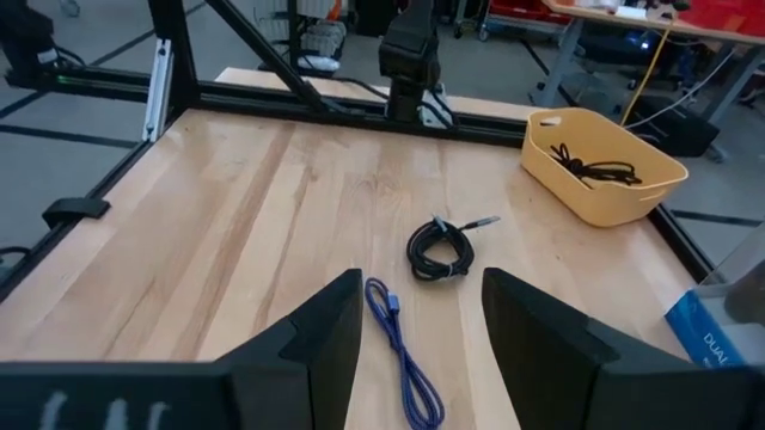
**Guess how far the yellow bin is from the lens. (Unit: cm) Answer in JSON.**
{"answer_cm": 47.7}

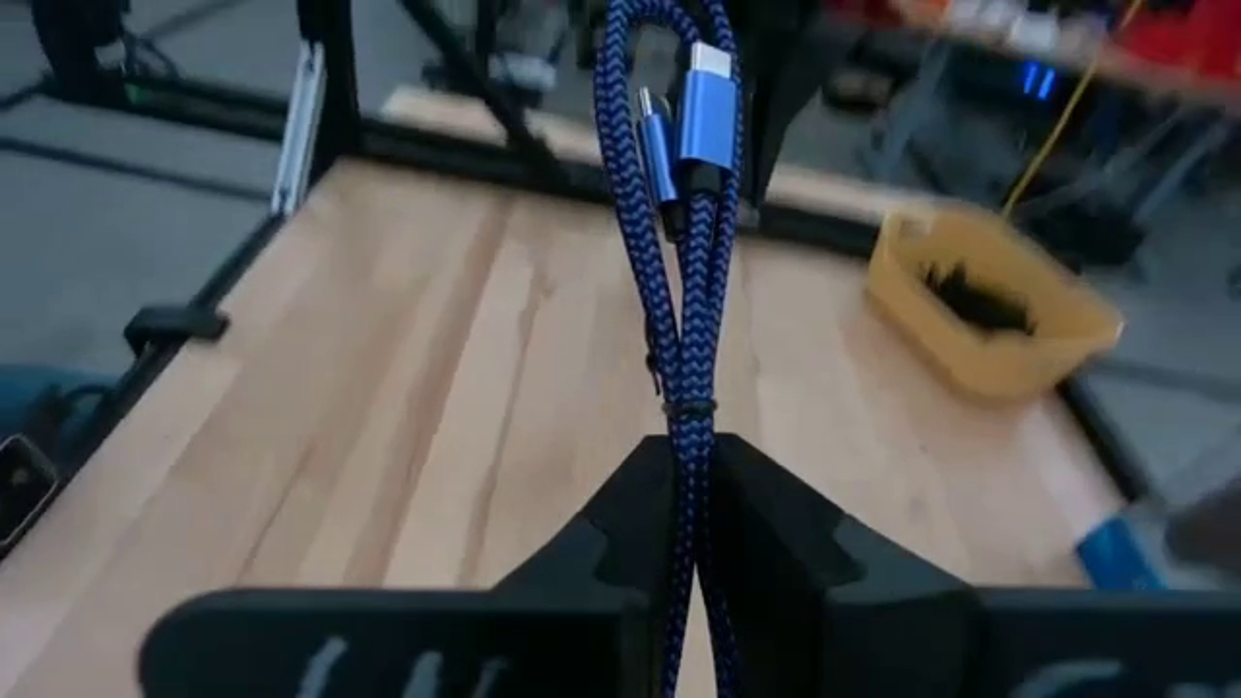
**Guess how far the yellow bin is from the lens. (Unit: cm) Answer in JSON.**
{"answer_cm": 50.3}

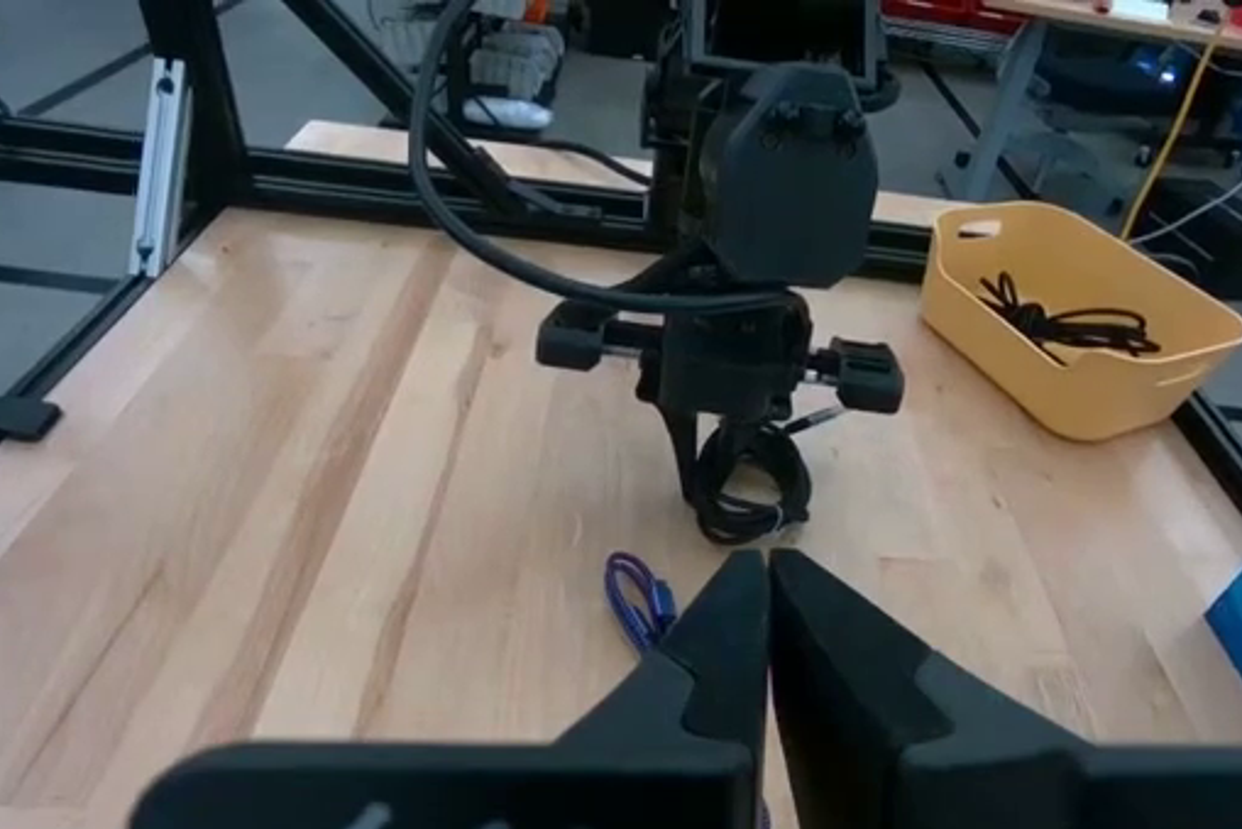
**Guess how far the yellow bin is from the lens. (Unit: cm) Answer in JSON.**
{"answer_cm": 48.8}

